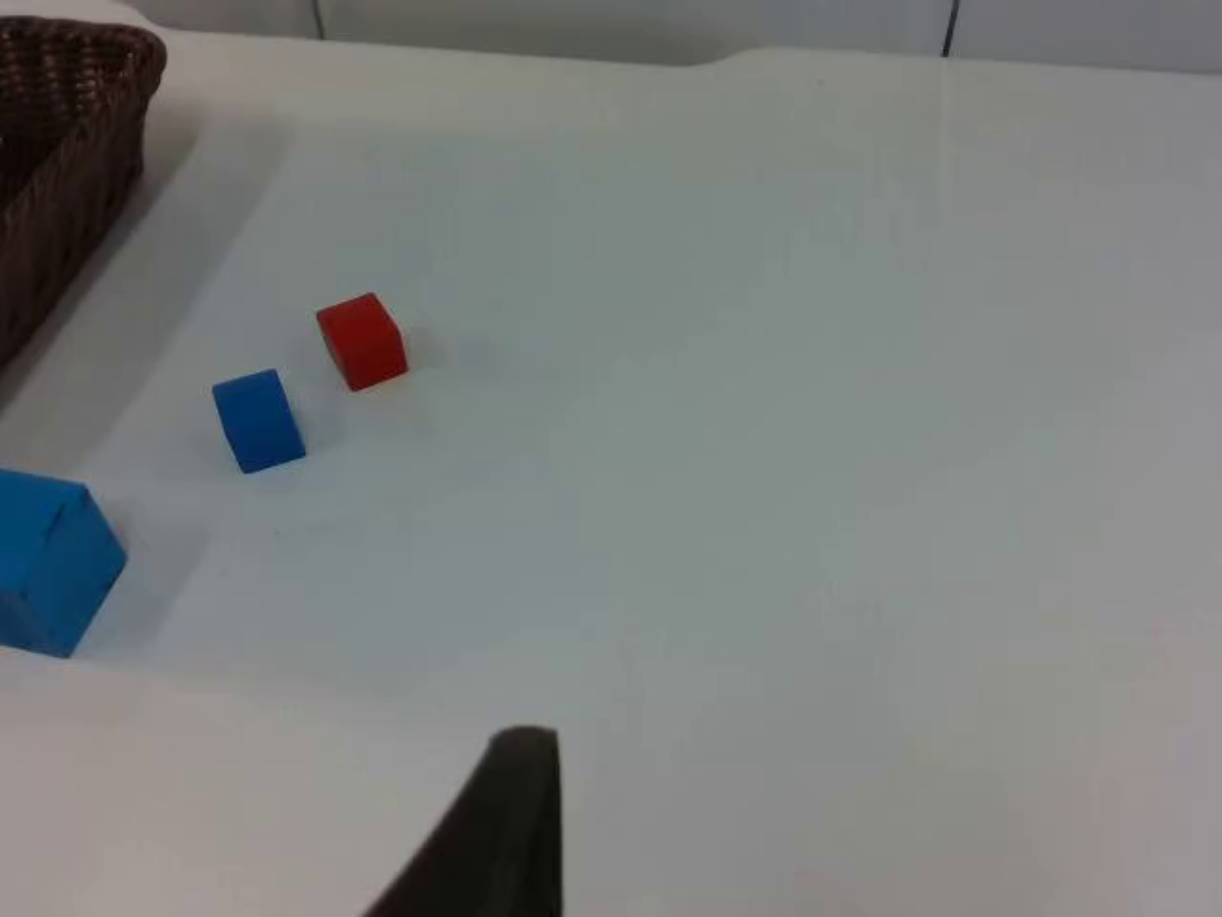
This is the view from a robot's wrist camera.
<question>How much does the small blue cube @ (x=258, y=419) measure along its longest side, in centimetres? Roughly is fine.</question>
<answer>About 4 cm.</answer>
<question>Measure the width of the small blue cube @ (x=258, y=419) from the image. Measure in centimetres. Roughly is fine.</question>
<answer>About 3 cm.</answer>
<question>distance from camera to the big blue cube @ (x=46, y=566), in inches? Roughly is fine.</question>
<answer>About 17 in.</answer>
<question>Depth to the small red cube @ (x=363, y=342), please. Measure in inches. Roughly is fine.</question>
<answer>About 21 in.</answer>
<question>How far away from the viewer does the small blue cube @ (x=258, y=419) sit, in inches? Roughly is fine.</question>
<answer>About 19 in.</answer>
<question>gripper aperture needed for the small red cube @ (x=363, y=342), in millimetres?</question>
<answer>About 32 mm.</answer>
